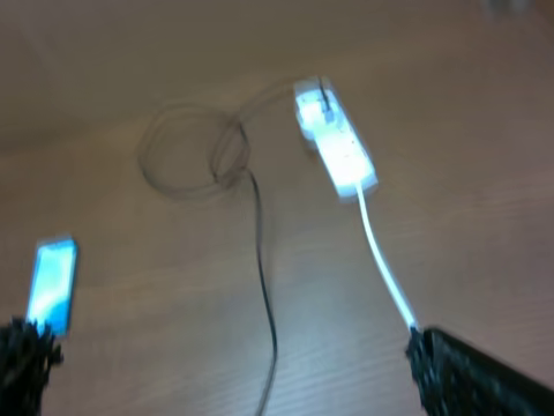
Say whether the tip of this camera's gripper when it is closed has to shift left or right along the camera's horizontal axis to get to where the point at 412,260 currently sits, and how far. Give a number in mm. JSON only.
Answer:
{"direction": "right", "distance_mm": 193}

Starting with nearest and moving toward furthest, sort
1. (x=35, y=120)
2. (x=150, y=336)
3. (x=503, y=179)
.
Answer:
(x=150, y=336) → (x=503, y=179) → (x=35, y=120)

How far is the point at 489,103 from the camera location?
0.644 metres

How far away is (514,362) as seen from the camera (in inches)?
17.89

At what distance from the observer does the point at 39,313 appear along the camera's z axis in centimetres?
56.1

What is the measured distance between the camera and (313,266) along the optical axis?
54.5 cm

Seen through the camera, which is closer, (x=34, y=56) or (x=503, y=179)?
(x=503, y=179)

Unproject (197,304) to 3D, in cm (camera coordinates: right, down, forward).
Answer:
(-11.6, 14.1, 53.9)

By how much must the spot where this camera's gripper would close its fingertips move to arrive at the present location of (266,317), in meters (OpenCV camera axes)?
(-0.006, 0.116, 0.423)

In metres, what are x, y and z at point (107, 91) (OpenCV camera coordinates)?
(-0.338, -0.232, 0.714)

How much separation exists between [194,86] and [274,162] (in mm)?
252

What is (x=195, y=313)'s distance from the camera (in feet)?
1.748

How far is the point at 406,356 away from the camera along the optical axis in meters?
0.472

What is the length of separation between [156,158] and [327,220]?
13.61 inches

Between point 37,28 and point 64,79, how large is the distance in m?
0.103

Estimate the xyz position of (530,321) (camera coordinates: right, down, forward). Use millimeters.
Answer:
(296, 134, 473)

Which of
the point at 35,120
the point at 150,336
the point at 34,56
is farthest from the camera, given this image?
the point at 35,120

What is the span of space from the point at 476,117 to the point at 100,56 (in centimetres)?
65.1

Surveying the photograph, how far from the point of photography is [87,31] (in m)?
0.608

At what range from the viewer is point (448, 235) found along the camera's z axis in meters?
0.542

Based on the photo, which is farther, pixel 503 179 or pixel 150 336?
pixel 503 179

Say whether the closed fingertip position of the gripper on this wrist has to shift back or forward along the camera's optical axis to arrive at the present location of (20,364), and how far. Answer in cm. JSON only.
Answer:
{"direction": "back", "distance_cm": 2.0}

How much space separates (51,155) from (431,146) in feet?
2.408

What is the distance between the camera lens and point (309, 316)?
510mm

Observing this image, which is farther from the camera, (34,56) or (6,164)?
(6,164)

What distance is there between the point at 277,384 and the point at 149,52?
59.1 centimetres

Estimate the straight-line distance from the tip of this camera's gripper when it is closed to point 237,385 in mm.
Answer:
431
